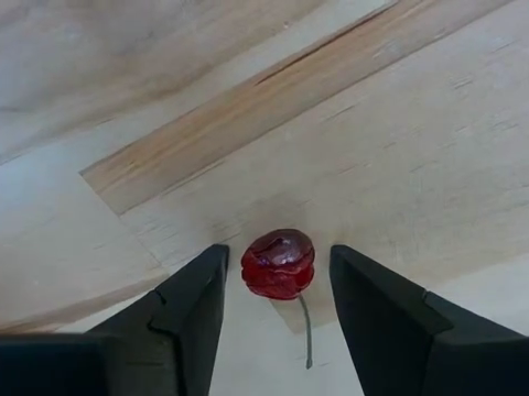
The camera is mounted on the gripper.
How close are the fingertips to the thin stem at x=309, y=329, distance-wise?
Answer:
From the end effector fingertips to the thin stem at x=309, y=329 it is 30mm.
